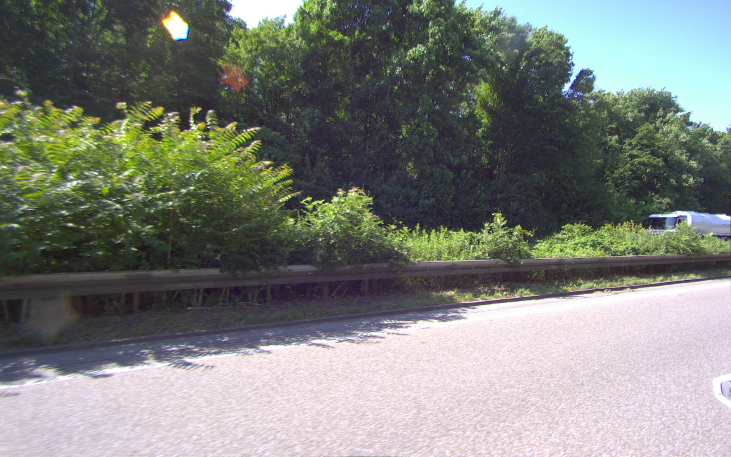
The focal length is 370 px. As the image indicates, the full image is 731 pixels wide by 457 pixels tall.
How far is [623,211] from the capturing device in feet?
144

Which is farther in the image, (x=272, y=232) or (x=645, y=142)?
(x=645, y=142)

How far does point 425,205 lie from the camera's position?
94.5 ft

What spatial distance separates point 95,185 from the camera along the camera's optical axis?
522 cm

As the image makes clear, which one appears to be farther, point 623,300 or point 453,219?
point 453,219

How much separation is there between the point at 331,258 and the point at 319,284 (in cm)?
63

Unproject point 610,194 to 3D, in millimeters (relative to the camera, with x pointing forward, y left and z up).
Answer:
(40516, -26235, 3772)

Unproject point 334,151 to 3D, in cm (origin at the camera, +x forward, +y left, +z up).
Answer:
(2846, 260, 583)

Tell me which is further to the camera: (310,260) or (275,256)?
(310,260)

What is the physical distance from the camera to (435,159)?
108ft

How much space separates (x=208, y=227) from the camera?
5.62 meters

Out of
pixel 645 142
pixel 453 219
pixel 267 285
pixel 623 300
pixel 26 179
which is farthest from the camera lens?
pixel 645 142

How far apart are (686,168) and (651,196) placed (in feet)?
21.4

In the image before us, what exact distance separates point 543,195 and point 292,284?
38.3 m

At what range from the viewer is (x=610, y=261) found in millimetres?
11842

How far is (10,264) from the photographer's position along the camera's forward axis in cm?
478

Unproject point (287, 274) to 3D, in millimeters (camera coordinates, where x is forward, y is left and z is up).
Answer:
(6504, 1409, -715)

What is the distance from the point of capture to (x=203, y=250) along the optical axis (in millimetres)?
5753

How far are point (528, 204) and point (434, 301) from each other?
32254mm

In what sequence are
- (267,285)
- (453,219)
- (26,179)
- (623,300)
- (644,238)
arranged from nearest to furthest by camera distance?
1. (26,179)
2. (267,285)
3. (623,300)
4. (644,238)
5. (453,219)

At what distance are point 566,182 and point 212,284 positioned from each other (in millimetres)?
35864

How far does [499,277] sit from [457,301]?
246 cm

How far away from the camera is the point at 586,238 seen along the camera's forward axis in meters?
12.6
